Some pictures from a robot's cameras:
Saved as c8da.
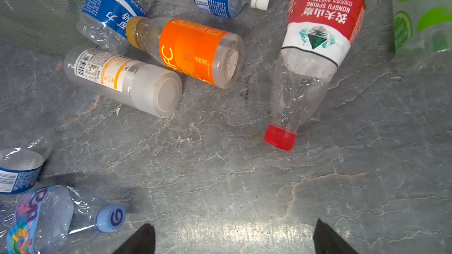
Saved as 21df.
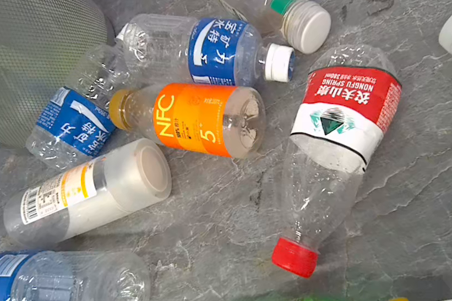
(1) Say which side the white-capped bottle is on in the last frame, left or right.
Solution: Left.
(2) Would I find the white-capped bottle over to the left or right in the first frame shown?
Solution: Left.
